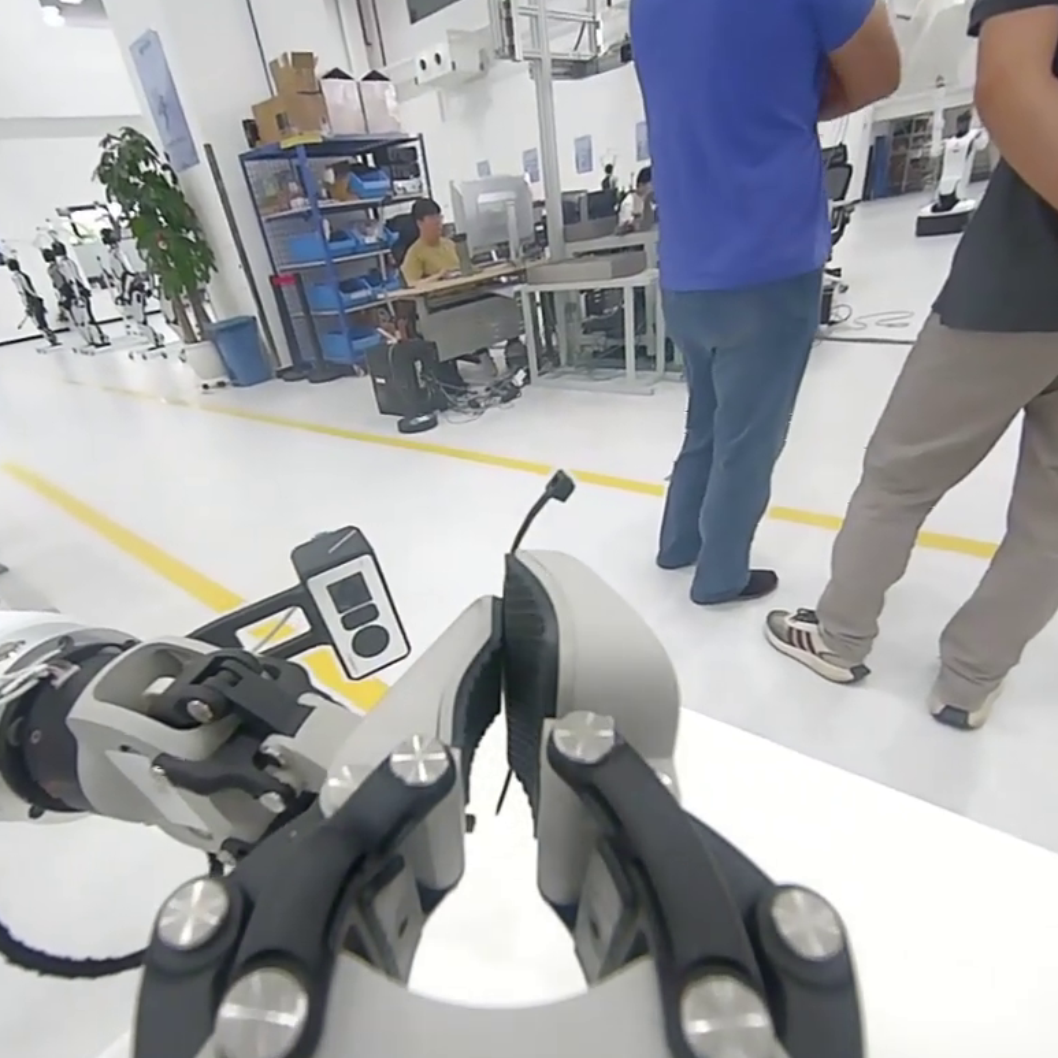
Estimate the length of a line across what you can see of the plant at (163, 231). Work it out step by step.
Physical size ≈ 52.0 cm
Endpoints: (137, 246), (196, 214)
Apparent size = √((196 − 137)² + (246 − 214)²) = 67 px
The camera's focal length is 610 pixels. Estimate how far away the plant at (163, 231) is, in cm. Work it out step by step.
Depth = focal length × physical size ÷ apparent size = 610 × 52.0 ÷ 67 = 473.4 cm
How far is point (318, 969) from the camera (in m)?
0.061
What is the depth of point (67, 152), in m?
5.618
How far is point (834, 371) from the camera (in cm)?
362.8
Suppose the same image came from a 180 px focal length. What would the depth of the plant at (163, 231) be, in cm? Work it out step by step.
Depth = focal length × physical size ÷ apparent size = 180 × 52.0 ÷ 67 = 139.7 cm
